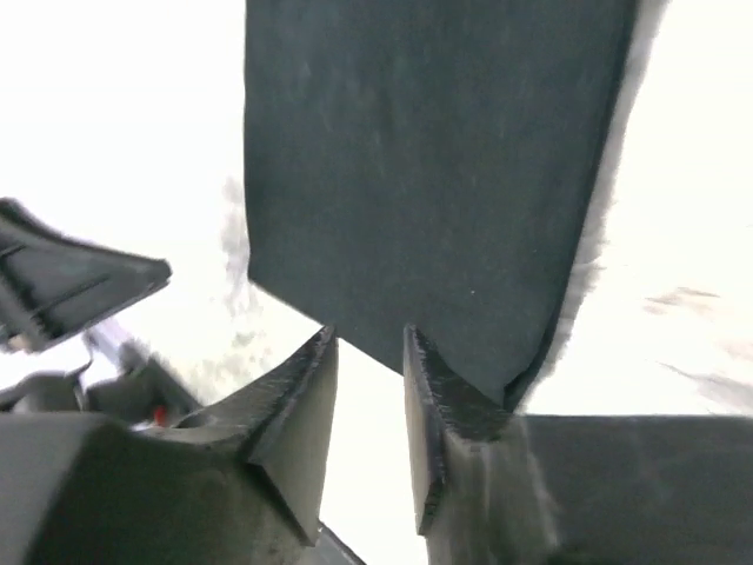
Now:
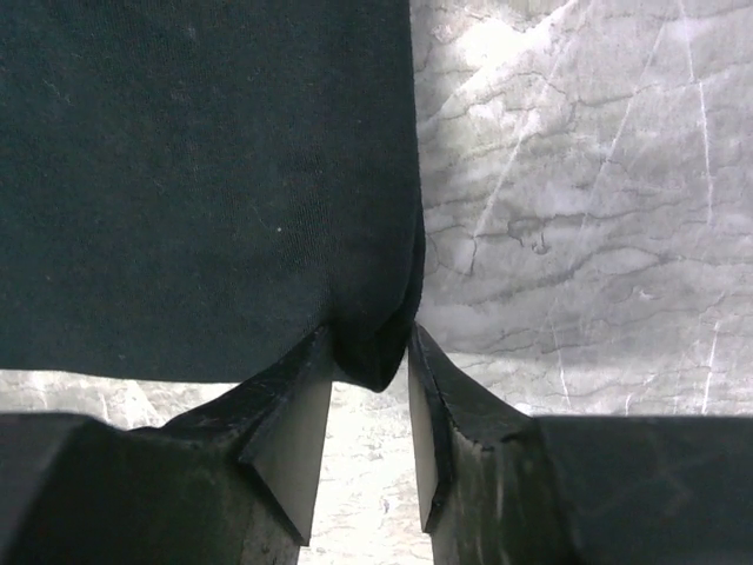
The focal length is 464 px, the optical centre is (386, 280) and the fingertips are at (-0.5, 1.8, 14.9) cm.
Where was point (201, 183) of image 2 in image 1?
[448, 246]
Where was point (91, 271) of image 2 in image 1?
[365, 273]
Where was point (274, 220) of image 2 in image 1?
[472, 287]
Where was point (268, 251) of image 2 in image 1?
[462, 303]
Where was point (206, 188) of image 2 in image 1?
[444, 251]
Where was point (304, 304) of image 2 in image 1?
[469, 345]
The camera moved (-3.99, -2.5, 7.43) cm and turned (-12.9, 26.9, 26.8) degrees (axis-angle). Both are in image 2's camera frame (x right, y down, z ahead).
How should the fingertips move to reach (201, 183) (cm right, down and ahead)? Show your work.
Same point in image 1: (448, 246)
Lens distortion: small
Without the rotation = (448, 246) rotated by (12.9, -26.9, -26.8) degrees = (177, 161)
Shift in x = 177 − 201 = -24 px
Pixels from centre = 177 − 386 = -209 px
Depth = (focal length × move right − pixels from centre × move ahead) / shift = (464 × (-3.99) − (-209) × 7.43) / (-24) = (-1851.36 − (-1552.87)) / (-24) = -298.49 / (-24) = 12.4 cm
Right of the camera = (x − centre x) × depth / focal length = (201 − 386) × 12.4 / 464 = -4.9 cm
Down from the camera = (y − centre y) × depth / focal length = (183 − 280) × 12.4 / 464 = -2.6 cm
From the fingertips = (right, down, depth) − fingertips = (-4.9, -2.6, 12.4) − (-0.5, 1.8, 14.9) = (-4.4, -4.4, -2.5) cm
Between the fingers? no
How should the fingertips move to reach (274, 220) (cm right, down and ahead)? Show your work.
Same point in image 1: (472, 287)
Lens distortion: small
Without the rotation = (472, 287) rotated by (12.9, -26.9, -26.8) degrees = (224, 193)
Shift in x = 224 − 274 = -50 px
Pixels from centre = 224 − 386 = -162 px
Depth = (focal length × move right − pixels from centre × move ahead) / shift = (464 × (-3.99) − (-162) × 7.43) / (-50) = (-1851.36 − (-1203.66)) / (-50) = -647.7 / (-50) = 13.0 cm
Right of the camera = (x − centre x) × depth / focal length = (274 − 386) × 13.0 / 464 = -3.1 cm
Down from the camera = (y − centre y) × depth / focal length = (220 − 280) × 13.0 / 464 = -1.7 cm
From the fingertips = (right, down, depth) − fingertips = (-3.1, -1.7, 13.0) − (-0.5, 1.8, 14.9) = (-2.6, -3.5, -1.9) cm
Between the fingers? no
